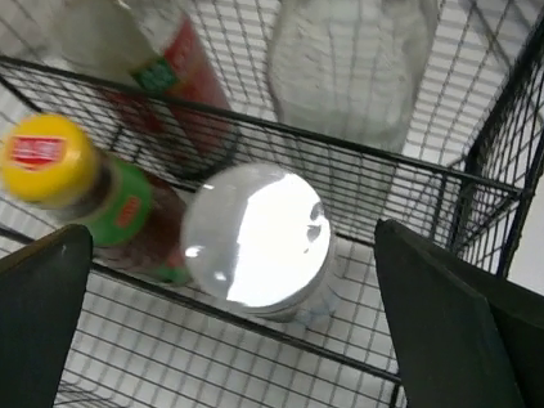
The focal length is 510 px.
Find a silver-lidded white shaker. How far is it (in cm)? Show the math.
Pixel: (256, 231)
Edge pixels: (181, 244), (335, 244)
Size in the image = 335 − 181 = 154 px
Actual size ≈ 5.8 cm
Depth = focal length × actual size ÷ size in the image = 510 × 5.8 ÷ 154 = 19.2 cm
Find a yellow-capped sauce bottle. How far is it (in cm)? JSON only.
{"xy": [50, 166], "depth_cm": 17.1}
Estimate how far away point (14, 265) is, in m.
0.108
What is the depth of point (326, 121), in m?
0.185
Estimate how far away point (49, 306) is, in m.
0.120
